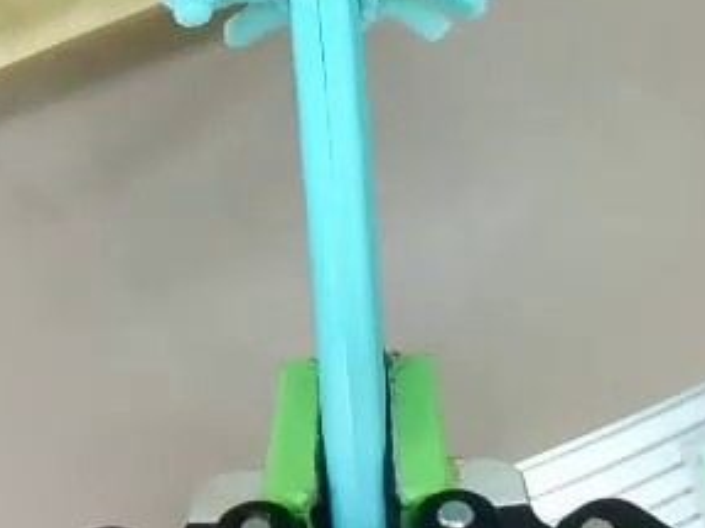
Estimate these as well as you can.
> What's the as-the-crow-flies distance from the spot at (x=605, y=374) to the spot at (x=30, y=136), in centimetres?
Around 51.1 cm.
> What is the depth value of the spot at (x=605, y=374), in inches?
Around 27.7 in.
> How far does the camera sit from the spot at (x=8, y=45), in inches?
Around 21.3 in.
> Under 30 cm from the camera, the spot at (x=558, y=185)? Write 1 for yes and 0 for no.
0
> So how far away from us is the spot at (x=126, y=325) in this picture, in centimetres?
Around 70.3 cm.
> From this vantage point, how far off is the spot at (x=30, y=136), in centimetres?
Around 70.4 cm.
